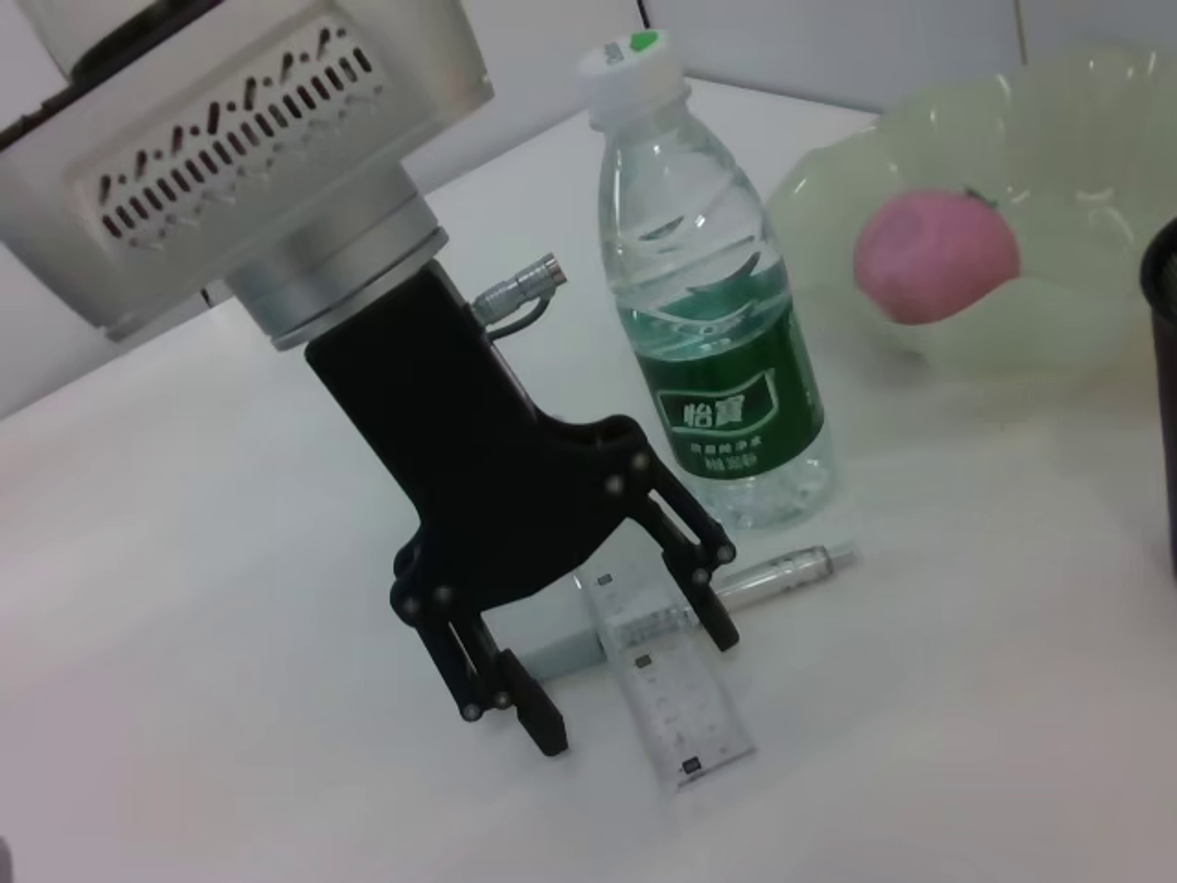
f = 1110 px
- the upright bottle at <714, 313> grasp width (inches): 2.3
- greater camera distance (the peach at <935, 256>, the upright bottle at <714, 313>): peach
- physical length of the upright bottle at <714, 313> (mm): 183
